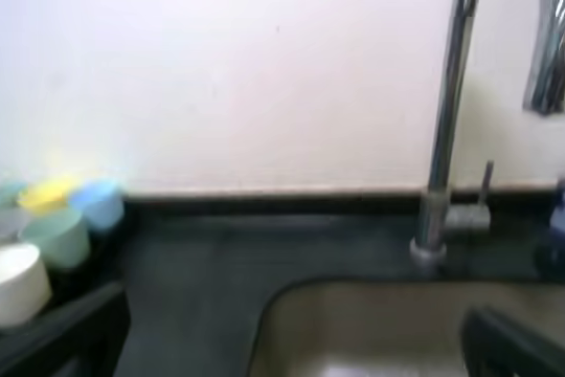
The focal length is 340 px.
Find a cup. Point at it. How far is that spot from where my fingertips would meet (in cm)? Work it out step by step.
Where the fingertips would meet: pixel (298, 293), depth ≈ 9.8 cm
Cup: pixel (55, 231), depth ≈ 44.5 cm
Ahead = object depth − fingertip depth = 44.5 − 9.8 = 34.7 cm
Right of the fingertips ≈ -31.6 cm
Down from the fingertips ≈ 2.3 cm
Distance = √(ahead² + right² + down²) = √(34.7² + (-31.6)² + 2.3²) = 47.0 cm
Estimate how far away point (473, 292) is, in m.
0.368
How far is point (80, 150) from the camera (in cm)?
54.7
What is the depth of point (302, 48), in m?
0.445
